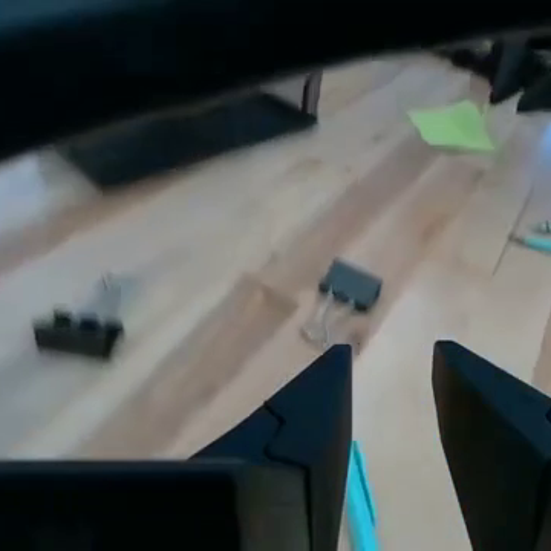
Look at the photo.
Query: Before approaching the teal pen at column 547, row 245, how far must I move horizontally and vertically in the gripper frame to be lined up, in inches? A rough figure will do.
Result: Shift 5 in to the right and 2 in down.
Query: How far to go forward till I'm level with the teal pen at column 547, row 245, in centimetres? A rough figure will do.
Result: Approx. 27 cm.
